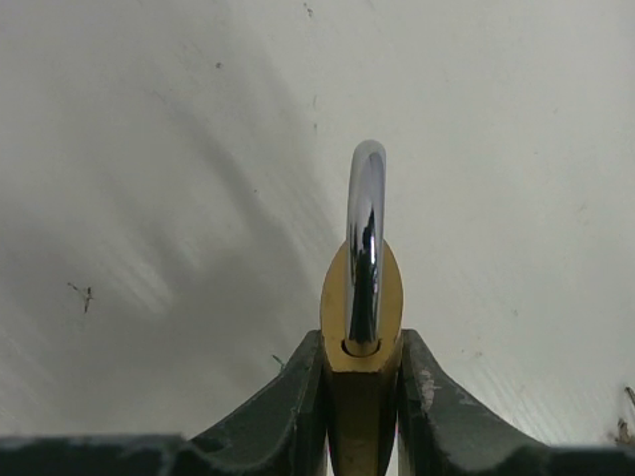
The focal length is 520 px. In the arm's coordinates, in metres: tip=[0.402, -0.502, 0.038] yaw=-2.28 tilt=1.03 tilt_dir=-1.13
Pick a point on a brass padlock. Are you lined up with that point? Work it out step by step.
Brass padlock: at (361, 290)
Where the gripper would land if it went straight down: (333, 332)
Gap right in the picture ≈ -0.031 m (as if seen from straight overhead; perspective puts the point's pixel right of the landing spot)
Gap up in the picture ≈ 0.015 m
Picture right, in the arm's axes = (cos(yaw), sin(yaw)) = (cos(-2.28), sin(-2.28)) = (-0.651, -0.759)
Picture up, in the arm's axes = (-sin(yaw), cos(yaw)) = (0.759, -0.651)
Move = gap right × picture right + gap up × picture up = -0.031 × (-0.651, -0.759) + 0.015 × (0.759, -0.651) = (0.032, 0.014) m
New position = tip + move = (0.402, -0.502) + (0.032, 0.014) = (0.434, -0.488) m
Distance to move = √(0.032² + 0.014²) = 0.035 m
Lined up (within 0.02 m)? 0.035 ≥ 0.02, so no
